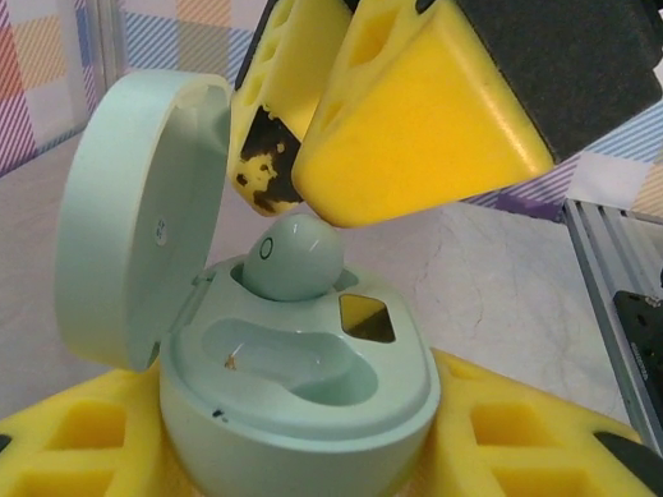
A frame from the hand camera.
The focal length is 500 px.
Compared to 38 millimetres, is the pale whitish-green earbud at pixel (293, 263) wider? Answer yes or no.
no
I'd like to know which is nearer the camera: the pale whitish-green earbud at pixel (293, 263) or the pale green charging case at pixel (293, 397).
the pale green charging case
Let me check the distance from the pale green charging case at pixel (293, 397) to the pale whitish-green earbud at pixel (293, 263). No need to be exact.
about 29 millimetres
